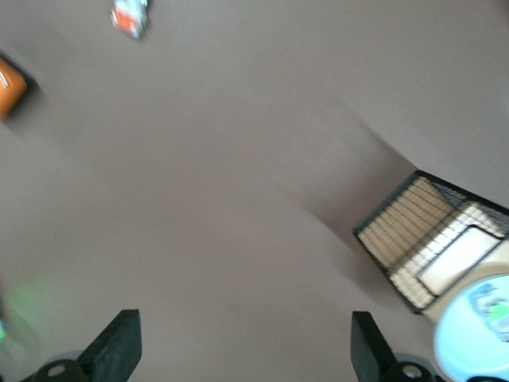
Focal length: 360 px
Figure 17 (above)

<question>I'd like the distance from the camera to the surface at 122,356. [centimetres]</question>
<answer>Maybe 13.5cm.</answer>
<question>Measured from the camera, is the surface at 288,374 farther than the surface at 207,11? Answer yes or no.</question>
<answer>yes</answer>
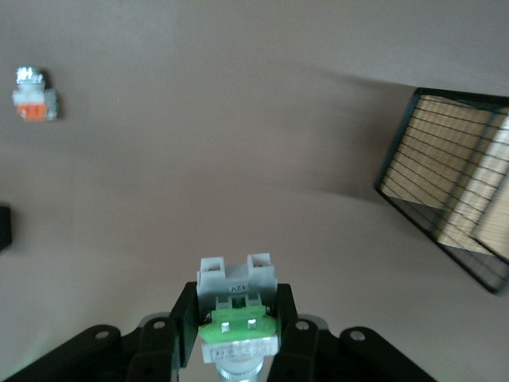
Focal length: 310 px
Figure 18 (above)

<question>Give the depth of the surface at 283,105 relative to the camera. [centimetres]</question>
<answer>It's 43.0cm away.</answer>
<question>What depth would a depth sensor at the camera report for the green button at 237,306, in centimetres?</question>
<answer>Roughly 14.4cm from the viewpoint.</answer>
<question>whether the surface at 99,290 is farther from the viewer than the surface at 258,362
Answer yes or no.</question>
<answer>yes</answer>
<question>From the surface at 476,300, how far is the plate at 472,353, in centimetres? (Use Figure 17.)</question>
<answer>They're about 10.1cm apart.</answer>
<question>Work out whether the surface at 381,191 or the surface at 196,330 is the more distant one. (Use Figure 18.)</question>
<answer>The surface at 381,191 is deeper.</answer>
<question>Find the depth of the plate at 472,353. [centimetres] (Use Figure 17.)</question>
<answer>50.8cm or so.</answer>
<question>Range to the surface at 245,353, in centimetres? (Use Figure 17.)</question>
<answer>That's 69.1cm.</answer>
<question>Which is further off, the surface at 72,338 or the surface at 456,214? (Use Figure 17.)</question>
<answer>The surface at 72,338, it's more distant.</answer>
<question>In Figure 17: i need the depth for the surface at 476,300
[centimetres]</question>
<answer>Approximately 47.0cm.</answer>
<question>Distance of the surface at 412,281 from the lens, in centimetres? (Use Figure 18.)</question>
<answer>The camera is 55.8cm from the surface at 412,281.</answer>
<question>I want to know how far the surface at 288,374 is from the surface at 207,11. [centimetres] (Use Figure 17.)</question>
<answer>That's roughly 67.0cm.</answer>
